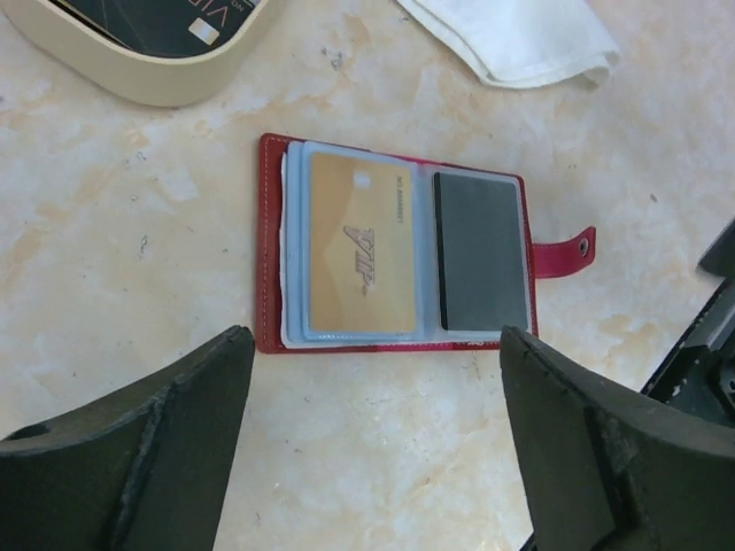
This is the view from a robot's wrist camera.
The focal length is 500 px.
The distance between the lens and the spot at (353,473) is 22.7 centimetres.
The actual distance between the spot at (625,160) and the spot at (422,200) is close to 18.3 centimetres.
Of the spot at (625,160) and the spot at (75,28), the camera is closer to the spot at (75,28).
The additional distance from the camera to the spot at (691,411), beyond the spot at (100,394), is 13.2 centimetres.
